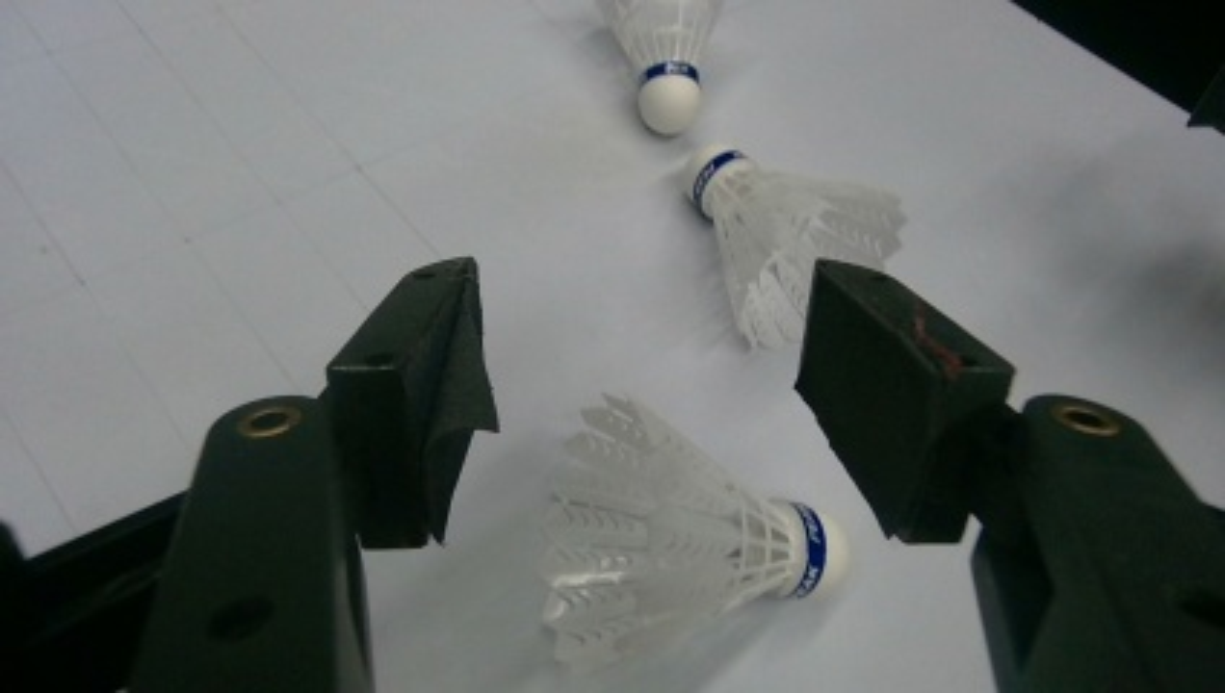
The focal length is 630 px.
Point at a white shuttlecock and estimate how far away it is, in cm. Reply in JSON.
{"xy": [790, 218], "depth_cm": 19.0}
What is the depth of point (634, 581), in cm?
17.0
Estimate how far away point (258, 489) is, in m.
0.063
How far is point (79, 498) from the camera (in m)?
0.156
